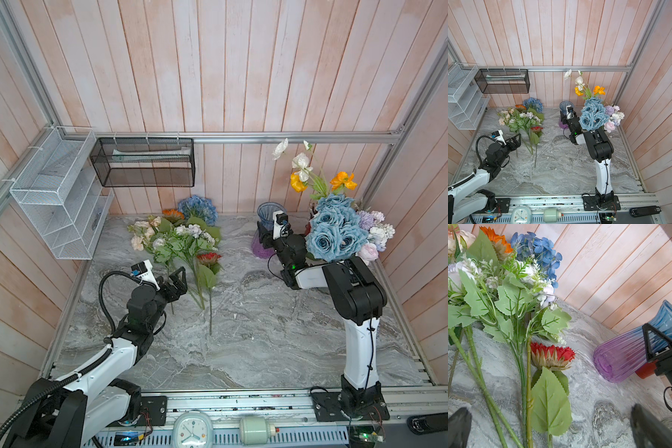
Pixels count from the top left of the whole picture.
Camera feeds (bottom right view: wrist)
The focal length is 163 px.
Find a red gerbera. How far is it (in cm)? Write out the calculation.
Position in the image: (552, 353)
Edge pixels: (531, 354), (571, 360)
Apparent size = √((571 − 531)² + (360 − 354)²) = 40 px
Real size ≈ 7.4 cm
Distance from the camera = focal length × real size / apparent size = 163 × 7.4 / 40 = 30.2 cm
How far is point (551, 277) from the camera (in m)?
0.479
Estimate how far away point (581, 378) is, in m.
0.384
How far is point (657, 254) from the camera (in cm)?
53.0
